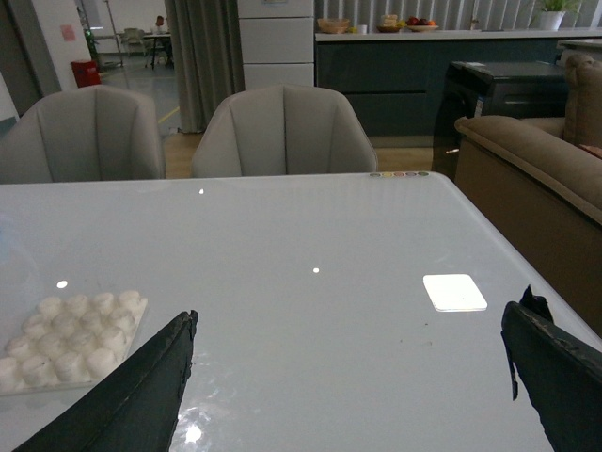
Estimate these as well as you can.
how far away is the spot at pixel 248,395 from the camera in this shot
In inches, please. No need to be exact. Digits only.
15
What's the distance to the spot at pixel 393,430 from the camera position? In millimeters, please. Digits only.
347
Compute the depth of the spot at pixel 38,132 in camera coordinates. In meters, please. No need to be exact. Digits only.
1.02
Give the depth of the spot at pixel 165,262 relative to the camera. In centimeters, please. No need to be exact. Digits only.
59
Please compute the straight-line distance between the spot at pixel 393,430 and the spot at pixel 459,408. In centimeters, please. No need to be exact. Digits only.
7
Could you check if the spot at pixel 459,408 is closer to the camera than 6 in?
no
